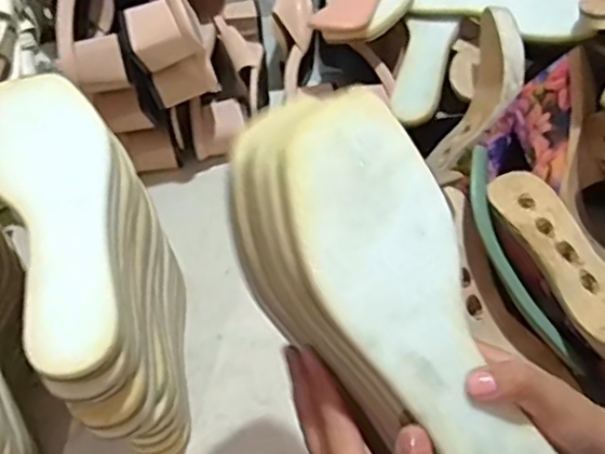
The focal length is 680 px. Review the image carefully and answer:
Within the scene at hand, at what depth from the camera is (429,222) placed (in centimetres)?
34.6

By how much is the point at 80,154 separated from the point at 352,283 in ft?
0.78

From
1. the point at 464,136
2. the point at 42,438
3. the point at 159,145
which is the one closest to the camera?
the point at 42,438

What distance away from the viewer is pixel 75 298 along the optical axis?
0.42 meters

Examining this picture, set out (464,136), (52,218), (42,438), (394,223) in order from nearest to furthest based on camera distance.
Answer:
(394,223)
(52,218)
(42,438)
(464,136)

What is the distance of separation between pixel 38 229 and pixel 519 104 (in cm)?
45.0

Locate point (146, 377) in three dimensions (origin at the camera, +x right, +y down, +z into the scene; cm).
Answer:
(-10.2, 10.0, 46.5)

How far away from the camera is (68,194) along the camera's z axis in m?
0.46

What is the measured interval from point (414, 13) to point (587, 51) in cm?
20.4

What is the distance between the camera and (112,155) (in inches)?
19.22

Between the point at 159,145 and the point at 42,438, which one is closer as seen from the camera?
the point at 42,438

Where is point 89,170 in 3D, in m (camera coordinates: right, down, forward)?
(-0.139, -0.038, 0.466)

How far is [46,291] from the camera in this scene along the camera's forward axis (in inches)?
16.67

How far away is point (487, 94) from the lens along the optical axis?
0.67 meters

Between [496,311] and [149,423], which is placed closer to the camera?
[149,423]

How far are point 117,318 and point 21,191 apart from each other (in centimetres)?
11.2

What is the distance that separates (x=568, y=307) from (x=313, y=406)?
11.40 inches

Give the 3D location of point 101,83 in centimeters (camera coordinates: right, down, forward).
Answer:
(-18.4, -13.3, 65.3)

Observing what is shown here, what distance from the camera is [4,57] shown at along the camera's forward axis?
630mm

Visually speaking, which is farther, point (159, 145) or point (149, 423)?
point (159, 145)

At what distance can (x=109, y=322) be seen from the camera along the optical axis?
16.40 inches

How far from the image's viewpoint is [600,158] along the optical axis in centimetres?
64.2

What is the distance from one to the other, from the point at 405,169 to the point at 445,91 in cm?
40.9
